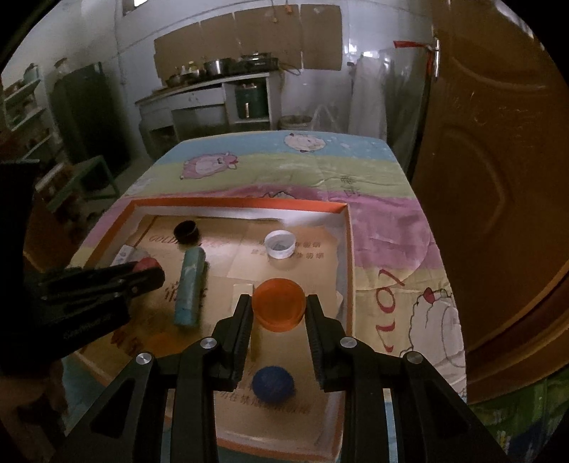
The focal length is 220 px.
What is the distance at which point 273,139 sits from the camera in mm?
444

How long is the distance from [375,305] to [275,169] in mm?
260

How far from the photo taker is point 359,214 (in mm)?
261

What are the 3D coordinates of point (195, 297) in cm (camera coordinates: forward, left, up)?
(18.0, 7.5, -4.7)

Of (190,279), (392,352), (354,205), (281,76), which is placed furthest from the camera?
(281,76)

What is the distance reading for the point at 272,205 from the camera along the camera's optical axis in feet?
0.791

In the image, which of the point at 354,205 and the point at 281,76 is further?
the point at 281,76

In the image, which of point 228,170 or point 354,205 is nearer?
point 354,205

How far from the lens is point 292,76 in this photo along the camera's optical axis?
1.449 metres

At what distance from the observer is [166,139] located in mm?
1639

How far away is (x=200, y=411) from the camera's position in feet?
0.140

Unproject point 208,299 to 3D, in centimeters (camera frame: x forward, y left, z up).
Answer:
(19.0, 6.6, -5.1)

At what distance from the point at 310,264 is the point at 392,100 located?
1.487m

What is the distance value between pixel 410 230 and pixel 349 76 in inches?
72.73

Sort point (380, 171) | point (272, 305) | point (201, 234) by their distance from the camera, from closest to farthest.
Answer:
point (272, 305) → point (201, 234) → point (380, 171)

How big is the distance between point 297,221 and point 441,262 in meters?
0.178

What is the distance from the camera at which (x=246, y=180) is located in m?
0.329

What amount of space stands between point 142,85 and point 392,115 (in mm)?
2472

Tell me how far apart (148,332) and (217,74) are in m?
1.713

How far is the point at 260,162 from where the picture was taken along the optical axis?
1.209ft

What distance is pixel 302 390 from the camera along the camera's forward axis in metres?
0.136

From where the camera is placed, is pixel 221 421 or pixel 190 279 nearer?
pixel 221 421

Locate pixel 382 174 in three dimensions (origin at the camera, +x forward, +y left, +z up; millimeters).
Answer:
(329, -171, 117)
